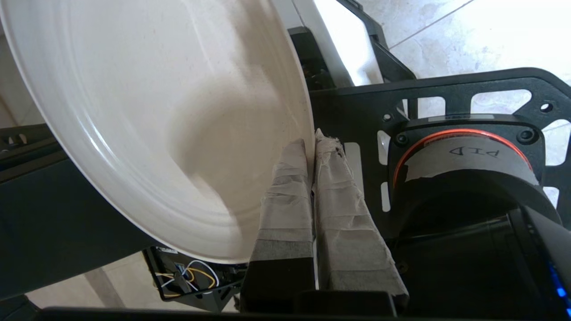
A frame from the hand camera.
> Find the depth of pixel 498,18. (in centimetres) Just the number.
58.0
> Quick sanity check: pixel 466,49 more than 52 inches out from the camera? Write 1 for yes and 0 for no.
0
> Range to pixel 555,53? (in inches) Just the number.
22.4
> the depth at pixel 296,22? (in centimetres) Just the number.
49.9
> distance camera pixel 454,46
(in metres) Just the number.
0.633
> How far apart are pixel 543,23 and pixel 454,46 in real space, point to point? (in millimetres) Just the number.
150
